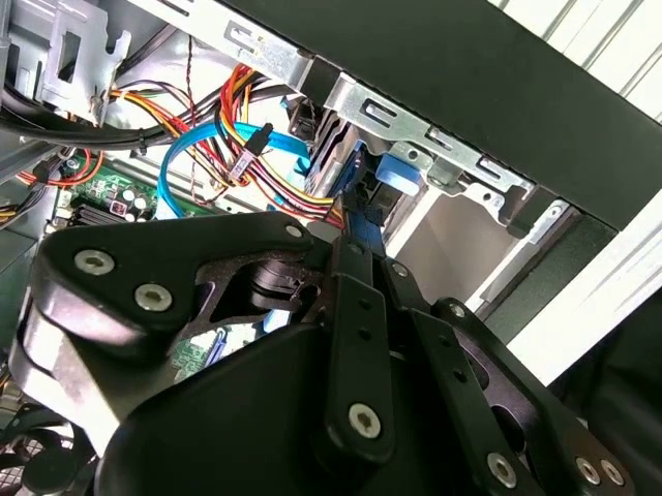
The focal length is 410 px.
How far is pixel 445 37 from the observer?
0.121 metres

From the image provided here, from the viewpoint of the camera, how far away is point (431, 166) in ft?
0.526

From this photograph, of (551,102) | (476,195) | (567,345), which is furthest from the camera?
(567,345)

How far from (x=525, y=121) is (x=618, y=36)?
230 mm

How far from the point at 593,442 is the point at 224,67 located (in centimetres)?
28.3

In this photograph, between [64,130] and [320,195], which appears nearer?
[320,195]

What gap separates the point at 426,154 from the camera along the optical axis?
0.506ft

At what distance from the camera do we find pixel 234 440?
0.059 metres

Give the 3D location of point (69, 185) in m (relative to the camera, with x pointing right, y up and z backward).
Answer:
(-0.194, 0.045, -0.303)

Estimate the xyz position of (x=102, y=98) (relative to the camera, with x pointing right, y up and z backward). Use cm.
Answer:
(-13.1, 8.5, -23.4)

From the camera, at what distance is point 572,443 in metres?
0.085

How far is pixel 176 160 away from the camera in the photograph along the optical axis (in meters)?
0.308

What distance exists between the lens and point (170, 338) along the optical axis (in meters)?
0.069

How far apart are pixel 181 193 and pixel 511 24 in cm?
26.6

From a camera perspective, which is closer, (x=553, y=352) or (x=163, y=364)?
(x=163, y=364)

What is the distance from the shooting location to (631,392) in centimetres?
56.4

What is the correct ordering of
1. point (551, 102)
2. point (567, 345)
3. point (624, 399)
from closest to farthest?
point (551, 102)
point (567, 345)
point (624, 399)

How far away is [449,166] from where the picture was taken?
0.160m

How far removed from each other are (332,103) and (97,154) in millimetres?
218

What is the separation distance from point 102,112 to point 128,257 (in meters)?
0.204

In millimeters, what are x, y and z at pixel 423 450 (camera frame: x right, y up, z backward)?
(17, -36, -72)

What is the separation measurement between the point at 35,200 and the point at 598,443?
356 mm

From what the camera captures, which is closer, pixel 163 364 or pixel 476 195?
pixel 163 364
